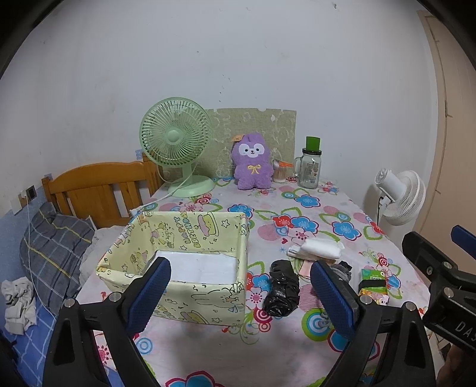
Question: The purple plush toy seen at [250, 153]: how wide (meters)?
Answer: 0.123 m.

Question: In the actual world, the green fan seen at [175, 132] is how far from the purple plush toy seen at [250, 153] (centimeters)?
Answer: 27.2 cm.

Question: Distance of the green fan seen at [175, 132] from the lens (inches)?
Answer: 17.9 in.

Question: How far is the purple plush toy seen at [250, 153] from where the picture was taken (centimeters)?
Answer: 62.2 cm.

